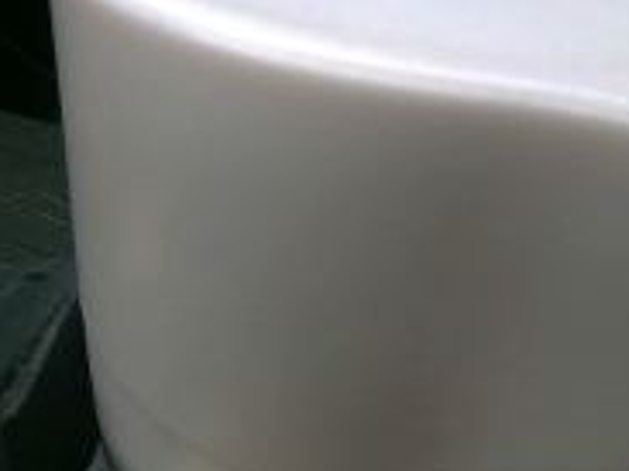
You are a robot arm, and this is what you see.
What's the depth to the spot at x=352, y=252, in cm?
5.0 centimetres.
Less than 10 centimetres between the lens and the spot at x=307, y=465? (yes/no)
Yes.
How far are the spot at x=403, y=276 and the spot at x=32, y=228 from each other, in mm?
281 millimetres.
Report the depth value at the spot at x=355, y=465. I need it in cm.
6.2 centimetres.
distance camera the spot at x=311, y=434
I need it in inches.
2.4 inches.
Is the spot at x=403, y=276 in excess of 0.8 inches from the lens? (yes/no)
Yes.
